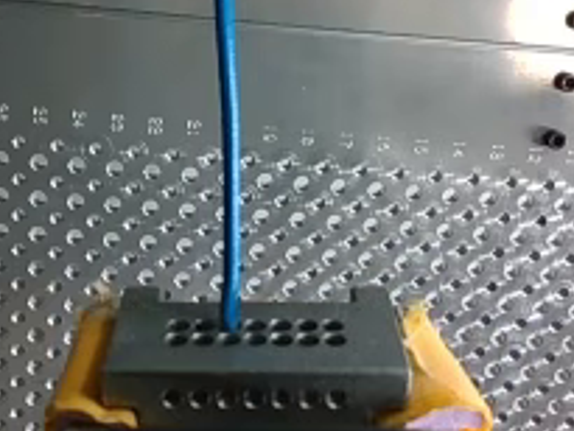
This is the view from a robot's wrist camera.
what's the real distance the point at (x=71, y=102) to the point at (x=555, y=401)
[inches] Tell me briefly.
About 12.7 inches, straight-line.

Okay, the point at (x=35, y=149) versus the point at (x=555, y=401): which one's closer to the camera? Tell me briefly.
The point at (x=35, y=149) is the nearer one.

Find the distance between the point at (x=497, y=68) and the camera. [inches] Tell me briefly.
Estimated at 17.2 inches.

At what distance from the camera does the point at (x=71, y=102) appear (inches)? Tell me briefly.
Somewhere near 16.8 inches.

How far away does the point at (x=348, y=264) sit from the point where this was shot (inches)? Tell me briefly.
18.3 inches or so.

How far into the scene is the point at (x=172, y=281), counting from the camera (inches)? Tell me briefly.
It's 18.1 inches away.

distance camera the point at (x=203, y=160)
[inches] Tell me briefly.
Close to 17.4 inches.

